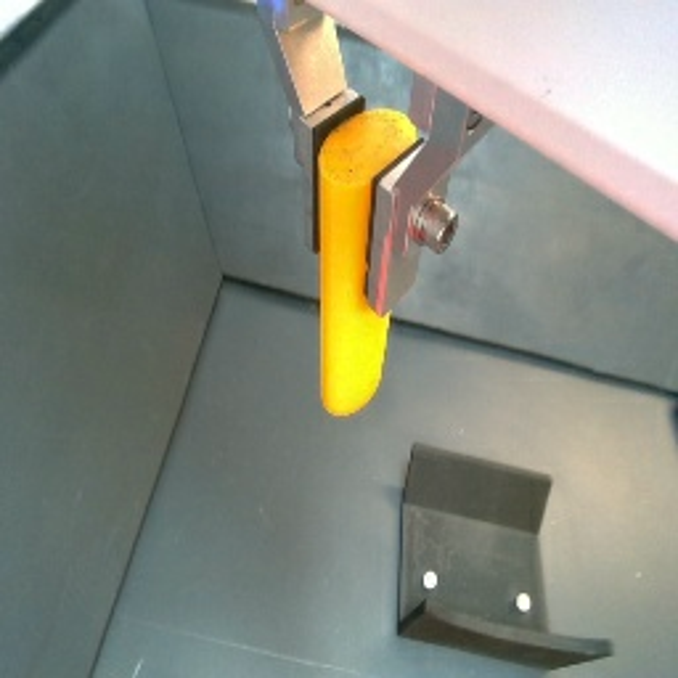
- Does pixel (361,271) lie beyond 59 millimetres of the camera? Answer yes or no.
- Yes.
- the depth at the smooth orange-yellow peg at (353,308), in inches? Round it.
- 6 inches.
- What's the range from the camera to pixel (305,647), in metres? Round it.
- 0.30 metres.
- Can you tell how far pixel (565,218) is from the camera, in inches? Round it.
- 15 inches.
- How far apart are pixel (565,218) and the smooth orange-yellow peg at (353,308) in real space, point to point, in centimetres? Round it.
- 32 centimetres.
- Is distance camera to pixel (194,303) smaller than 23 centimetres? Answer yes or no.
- No.
